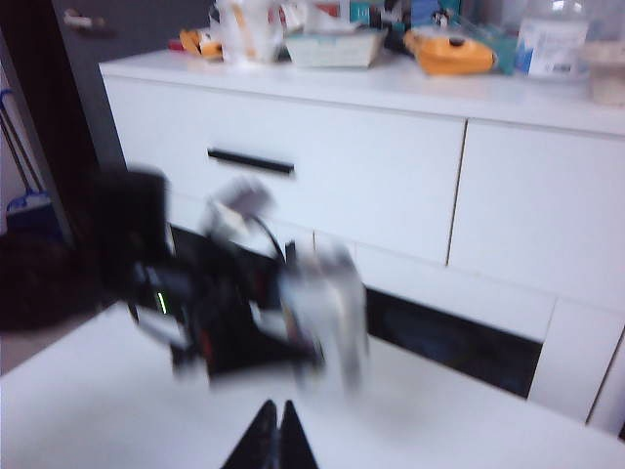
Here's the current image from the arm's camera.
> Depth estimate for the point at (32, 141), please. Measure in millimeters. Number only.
1613
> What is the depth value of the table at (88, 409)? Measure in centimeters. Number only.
53
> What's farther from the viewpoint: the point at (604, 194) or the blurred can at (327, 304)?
point at (604, 194)
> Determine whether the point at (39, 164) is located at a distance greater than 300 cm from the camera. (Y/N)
N
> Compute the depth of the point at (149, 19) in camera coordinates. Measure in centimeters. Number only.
137
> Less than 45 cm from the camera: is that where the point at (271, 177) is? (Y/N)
N
